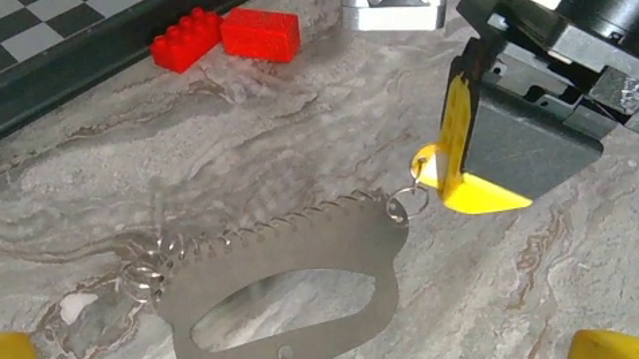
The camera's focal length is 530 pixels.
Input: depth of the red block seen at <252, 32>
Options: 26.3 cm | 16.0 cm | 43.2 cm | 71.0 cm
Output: 43.2 cm
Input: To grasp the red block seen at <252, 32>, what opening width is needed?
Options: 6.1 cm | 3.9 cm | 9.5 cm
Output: 3.9 cm
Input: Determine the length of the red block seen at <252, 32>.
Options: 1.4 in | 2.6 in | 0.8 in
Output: 2.6 in
